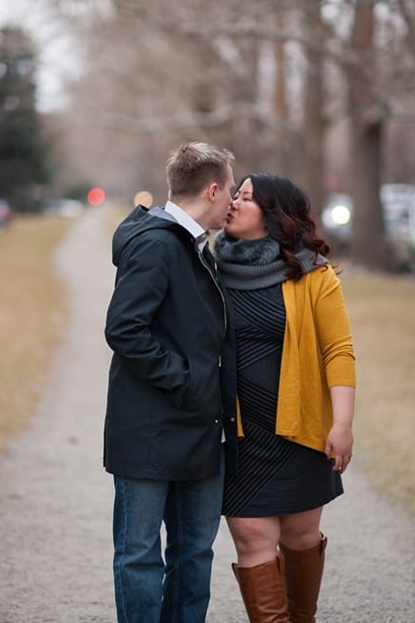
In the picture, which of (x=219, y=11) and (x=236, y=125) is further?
(x=236, y=125)

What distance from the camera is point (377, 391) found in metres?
10.6

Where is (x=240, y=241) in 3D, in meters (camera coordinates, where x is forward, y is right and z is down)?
(3.99, 0.12, -0.26)

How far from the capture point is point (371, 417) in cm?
942

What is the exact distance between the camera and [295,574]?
13.6 feet

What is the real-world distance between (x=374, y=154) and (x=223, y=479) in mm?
20977

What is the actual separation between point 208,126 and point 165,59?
255cm

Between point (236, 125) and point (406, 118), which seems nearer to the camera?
point (406, 118)

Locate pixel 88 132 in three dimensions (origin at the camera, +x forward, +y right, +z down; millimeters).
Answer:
(69159, -7854, -11813)

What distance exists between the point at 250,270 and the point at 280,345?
302 millimetres

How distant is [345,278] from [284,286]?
20.1 metres

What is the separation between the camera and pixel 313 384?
3.96 meters

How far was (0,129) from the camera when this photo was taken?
69.3 metres

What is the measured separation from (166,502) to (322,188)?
74.3 feet

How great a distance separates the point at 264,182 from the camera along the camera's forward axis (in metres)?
3.99

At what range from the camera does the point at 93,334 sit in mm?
15400

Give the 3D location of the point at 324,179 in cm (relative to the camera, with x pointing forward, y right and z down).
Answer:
(2643, 294, -333)

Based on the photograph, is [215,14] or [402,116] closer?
[402,116]

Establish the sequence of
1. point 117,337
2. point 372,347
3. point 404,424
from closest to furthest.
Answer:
point 117,337 → point 404,424 → point 372,347

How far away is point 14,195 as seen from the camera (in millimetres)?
75416

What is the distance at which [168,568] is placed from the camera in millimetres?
4029

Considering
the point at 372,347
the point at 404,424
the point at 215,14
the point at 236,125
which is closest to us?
the point at 404,424

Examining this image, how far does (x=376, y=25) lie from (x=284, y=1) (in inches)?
208
